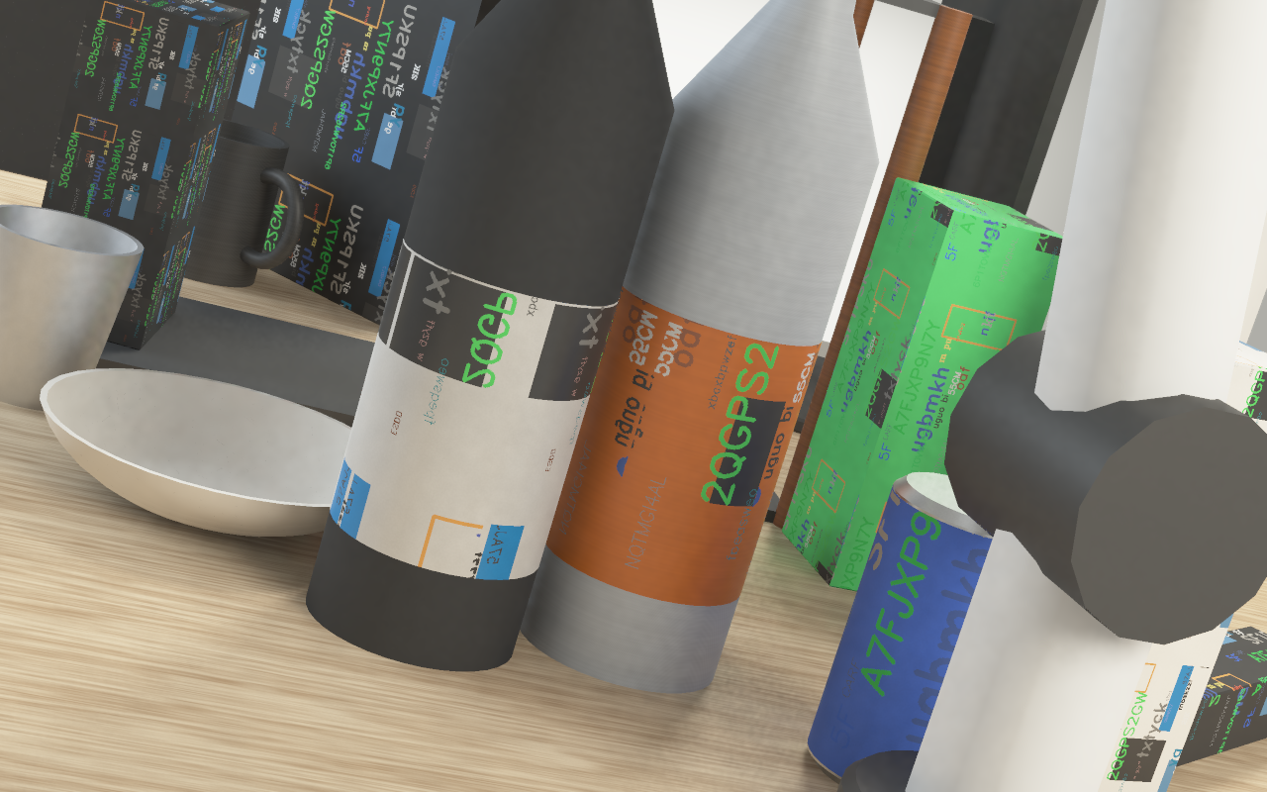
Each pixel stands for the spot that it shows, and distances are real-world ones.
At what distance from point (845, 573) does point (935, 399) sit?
0.329 feet

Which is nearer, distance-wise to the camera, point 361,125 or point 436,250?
point 436,250

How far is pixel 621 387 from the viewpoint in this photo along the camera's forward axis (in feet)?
3.003

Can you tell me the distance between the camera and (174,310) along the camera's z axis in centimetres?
125.8

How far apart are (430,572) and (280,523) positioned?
0.092 m

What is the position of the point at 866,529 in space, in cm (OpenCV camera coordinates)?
(11.8, 6.7, 114.5)

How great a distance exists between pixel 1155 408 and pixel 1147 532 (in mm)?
41

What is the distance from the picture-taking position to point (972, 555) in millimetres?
862

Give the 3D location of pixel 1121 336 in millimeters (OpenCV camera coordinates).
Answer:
(160, -20, 739)

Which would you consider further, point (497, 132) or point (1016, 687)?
point (497, 132)

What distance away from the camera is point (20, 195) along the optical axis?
1.458m

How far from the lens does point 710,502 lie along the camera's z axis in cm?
91.5

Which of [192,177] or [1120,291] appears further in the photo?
[192,177]

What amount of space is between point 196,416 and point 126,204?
154 mm

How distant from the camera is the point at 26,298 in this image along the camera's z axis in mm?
1031

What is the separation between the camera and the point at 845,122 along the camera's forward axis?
0.891 m

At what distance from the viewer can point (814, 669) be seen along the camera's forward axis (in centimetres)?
102.1
